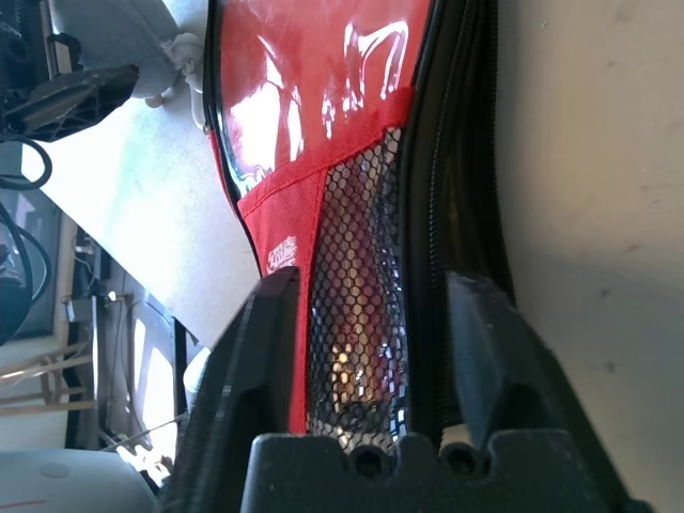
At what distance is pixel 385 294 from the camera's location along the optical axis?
13.1cm

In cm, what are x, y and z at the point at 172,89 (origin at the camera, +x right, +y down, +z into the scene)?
(-12.9, -13.2, 32.9)

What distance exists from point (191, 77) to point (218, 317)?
0.557ft

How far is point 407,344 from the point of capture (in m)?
0.12

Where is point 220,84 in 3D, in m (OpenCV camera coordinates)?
(-0.068, -0.101, 0.246)

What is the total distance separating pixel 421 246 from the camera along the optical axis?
12.4 centimetres

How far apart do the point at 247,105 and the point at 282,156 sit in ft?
0.17

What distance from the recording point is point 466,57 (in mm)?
129

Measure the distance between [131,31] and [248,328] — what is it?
0.27 metres

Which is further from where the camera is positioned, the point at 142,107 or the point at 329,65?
the point at 142,107

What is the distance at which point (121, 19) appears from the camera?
26.8cm

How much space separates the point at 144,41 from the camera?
11.09 inches

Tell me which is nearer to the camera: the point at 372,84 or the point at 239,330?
the point at 239,330

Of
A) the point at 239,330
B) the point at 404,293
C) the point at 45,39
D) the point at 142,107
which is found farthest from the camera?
the point at 142,107

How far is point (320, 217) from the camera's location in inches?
6.16

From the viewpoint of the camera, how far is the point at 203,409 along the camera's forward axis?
2.70 inches

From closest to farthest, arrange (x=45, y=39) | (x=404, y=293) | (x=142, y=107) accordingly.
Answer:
1. (x=404, y=293)
2. (x=45, y=39)
3. (x=142, y=107)

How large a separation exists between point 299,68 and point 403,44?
0.06 m

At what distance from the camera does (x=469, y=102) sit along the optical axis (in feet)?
0.43

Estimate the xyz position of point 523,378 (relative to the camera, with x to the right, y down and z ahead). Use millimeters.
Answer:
(33, 22, 75)

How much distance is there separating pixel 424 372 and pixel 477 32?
0.11 meters

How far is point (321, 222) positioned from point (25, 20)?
230 mm

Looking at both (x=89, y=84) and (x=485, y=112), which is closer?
(x=485, y=112)
